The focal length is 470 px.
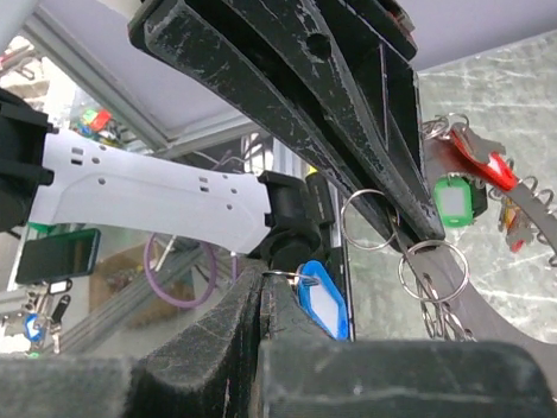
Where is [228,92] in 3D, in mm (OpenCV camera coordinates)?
(-18, -42, 168)

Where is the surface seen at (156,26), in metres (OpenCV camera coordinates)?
(-0.040, -0.059, 0.153)

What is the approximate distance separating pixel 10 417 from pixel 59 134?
1.166 feet

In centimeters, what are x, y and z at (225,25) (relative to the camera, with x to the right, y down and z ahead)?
(-1.8, -6.1, 15.8)

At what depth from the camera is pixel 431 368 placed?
39mm

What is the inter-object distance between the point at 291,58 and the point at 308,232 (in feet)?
0.96

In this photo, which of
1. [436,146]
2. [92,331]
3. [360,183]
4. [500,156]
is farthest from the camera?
[92,331]

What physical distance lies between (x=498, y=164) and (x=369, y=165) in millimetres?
108

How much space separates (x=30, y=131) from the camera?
0.34m

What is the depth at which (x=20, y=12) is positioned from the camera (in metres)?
0.23

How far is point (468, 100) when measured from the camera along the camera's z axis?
23.11 inches

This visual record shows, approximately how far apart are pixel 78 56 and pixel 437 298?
2.056ft

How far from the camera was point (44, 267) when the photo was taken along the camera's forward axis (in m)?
0.76

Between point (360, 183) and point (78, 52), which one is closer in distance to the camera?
point (360, 183)

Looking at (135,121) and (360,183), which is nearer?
(360,183)

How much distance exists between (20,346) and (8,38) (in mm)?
614

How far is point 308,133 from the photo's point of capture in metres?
0.17

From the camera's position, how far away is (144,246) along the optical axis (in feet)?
2.26

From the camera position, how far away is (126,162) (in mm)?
371

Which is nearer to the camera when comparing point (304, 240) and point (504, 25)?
point (304, 240)

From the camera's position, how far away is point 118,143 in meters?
0.83

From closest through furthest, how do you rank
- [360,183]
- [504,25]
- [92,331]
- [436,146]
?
1. [360,183]
2. [436,146]
3. [504,25]
4. [92,331]

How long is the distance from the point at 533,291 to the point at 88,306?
23.32 inches
